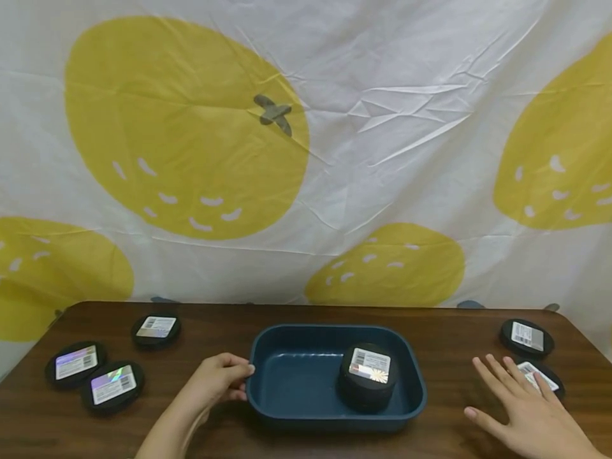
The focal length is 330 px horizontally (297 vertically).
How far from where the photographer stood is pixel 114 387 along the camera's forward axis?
46.9 cm

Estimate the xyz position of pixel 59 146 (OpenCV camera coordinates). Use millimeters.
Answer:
(-337, -125, 443)

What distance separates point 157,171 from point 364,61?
0.311 metres

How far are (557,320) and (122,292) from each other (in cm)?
86.0

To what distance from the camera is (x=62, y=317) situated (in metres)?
0.612

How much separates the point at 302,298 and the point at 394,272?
7.34 inches

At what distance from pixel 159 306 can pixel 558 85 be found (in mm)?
759

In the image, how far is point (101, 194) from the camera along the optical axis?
0.494 meters

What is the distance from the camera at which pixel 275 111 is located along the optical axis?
1.328 feet

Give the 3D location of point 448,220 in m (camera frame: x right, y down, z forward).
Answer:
(0.235, -0.017, 0.546)

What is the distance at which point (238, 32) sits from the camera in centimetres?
35.0

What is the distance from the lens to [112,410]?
456 mm

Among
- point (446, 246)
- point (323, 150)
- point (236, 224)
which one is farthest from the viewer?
point (446, 246)

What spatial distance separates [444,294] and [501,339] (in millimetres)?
124

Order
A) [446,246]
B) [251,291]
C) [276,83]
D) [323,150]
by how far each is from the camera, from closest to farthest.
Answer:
[276,83] < [323,150] < [446,246] < [251,291]

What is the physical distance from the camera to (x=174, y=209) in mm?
492

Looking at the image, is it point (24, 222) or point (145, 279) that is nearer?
point (24, 222)

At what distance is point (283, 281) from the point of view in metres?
0.607

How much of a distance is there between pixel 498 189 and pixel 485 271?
0.192 meters

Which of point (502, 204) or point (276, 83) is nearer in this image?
point (276, 83)

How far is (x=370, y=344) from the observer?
51.6cm

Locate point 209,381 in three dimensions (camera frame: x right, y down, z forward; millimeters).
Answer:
(-115, 202, 390)

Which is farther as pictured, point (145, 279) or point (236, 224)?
point (145, 279)
